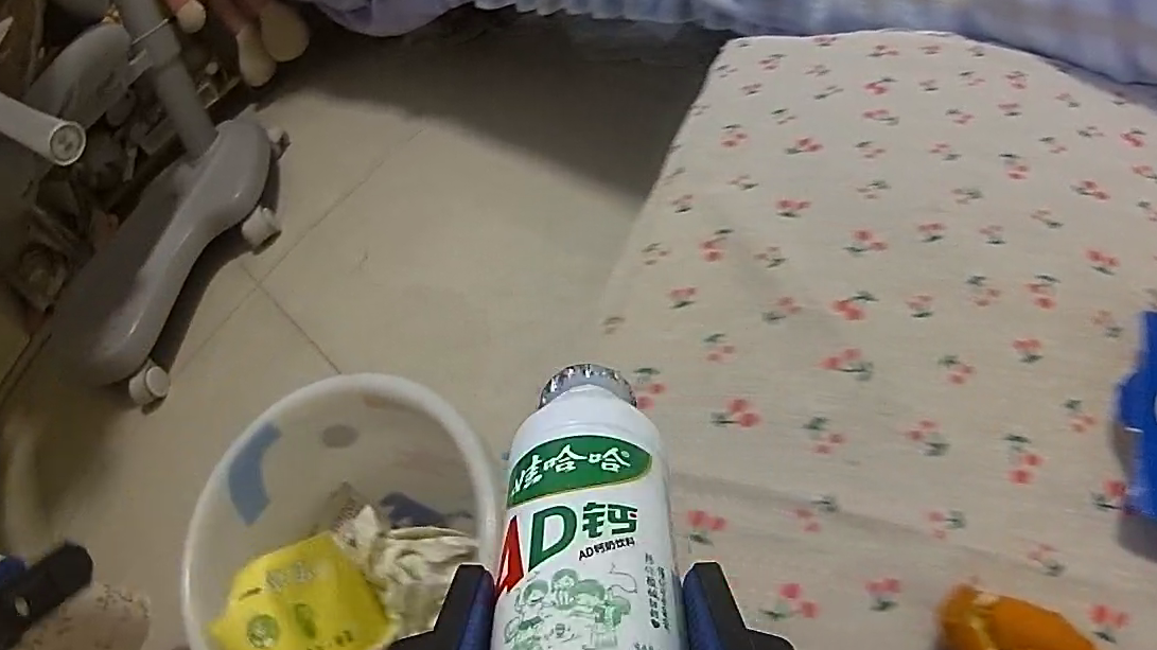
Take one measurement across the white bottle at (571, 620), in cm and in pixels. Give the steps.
Physical size ≈ 3.0 cm
Opposite edges: (494, 628), (682, 609)
Size in the image = sqrt((682 - 494)^2 + (628 - 609)^2) = 189 px
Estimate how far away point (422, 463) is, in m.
0.388
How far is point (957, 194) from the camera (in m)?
0.255
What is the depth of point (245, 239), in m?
1.011
